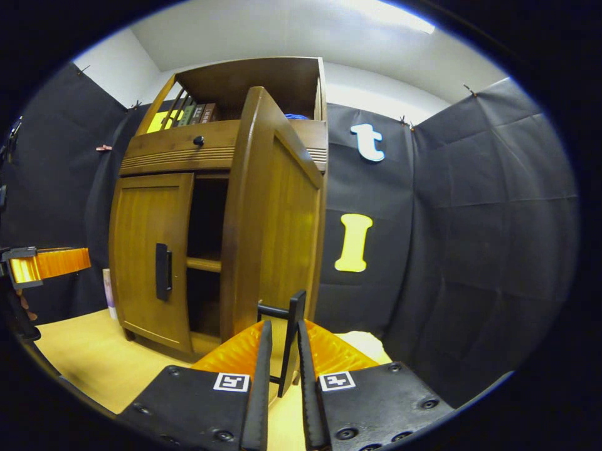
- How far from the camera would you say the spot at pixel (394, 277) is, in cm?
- Depth: 102.4 cm.
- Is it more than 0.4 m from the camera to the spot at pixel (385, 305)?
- Yes
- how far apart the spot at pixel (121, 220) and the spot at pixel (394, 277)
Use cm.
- Roughly 124.4 cm.
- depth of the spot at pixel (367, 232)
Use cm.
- I'd say 101.4 cm.
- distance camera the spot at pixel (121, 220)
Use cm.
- It's about 35.8 cm away.
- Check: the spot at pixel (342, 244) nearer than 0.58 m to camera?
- No
